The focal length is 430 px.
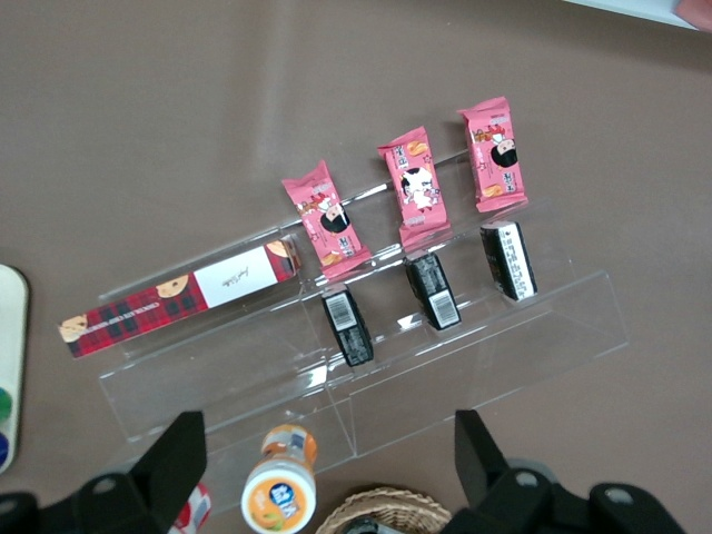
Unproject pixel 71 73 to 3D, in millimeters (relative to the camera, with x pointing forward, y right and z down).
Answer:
(508, -346, -232)

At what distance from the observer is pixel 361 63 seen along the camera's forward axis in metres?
0.525

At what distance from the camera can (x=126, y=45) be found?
509mm

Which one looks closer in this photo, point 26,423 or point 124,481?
point 124,481

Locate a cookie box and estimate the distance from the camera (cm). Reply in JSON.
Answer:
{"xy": [179, 298], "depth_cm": 42.4}

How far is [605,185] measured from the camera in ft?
1.812

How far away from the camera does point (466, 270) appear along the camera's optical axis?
54.7 centimetres

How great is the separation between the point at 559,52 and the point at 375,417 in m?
0.518

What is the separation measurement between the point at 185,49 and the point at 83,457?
527 millimetres

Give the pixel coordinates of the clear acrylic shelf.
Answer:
[467,335]

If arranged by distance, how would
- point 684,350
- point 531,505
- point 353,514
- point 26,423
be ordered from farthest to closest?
point 684,350, point 26,423, point 353,514, point 531,505

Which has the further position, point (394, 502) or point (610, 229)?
point (610, 229)

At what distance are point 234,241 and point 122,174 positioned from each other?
157 millimetres

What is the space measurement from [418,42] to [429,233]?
0.795ft

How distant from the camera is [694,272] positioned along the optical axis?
1.862 ft

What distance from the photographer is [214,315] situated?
0.532 meters

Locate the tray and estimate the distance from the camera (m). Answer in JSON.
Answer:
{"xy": [12, 323], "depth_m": 0.522}

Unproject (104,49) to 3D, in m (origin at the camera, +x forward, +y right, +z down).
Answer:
(0.508, -0.307, -0.261)

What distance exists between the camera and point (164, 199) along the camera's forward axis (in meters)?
0.524

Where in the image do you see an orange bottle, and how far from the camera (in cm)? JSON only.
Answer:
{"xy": [279, 490], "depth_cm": 31.9}

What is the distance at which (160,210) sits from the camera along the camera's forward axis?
52.5 cm
